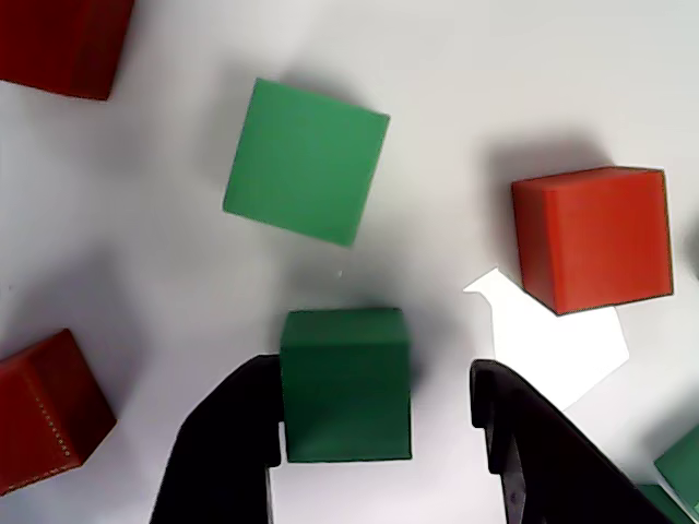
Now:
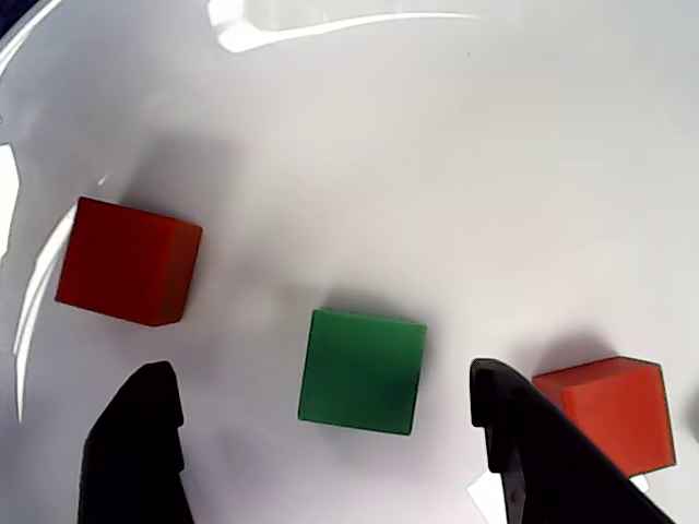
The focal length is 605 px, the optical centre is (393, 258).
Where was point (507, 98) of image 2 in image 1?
out of view
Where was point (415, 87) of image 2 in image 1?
out of view
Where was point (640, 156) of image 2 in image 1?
out of view
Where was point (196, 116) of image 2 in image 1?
out of view
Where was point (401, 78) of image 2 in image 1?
out of view
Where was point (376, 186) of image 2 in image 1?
out of view
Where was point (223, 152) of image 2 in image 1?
out of view
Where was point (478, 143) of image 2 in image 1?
out of view
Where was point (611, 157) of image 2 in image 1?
out of view
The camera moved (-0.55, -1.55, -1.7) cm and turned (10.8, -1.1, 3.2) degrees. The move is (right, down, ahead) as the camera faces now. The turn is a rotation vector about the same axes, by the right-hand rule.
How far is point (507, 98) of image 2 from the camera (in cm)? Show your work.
Match in image 1: out of view, so can't triangulate
Depth by eye ≈ 13.1 cm
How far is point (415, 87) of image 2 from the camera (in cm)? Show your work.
Match in image 1: out of view, so can't triangulate
Depth by eye ≈ 12.9 cm
